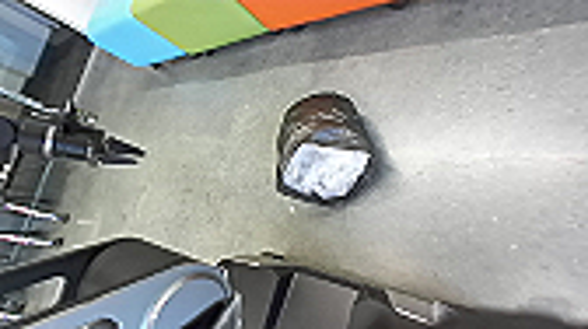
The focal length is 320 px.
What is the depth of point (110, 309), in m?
0.247
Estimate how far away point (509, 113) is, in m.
0.799
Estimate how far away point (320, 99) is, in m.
0.947
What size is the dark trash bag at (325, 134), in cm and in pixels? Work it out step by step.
Physical size ~ 32.5 cm
Opposite edges: (325, 96), (325, 204)
Apparent size = 204 - 96 = 108 px
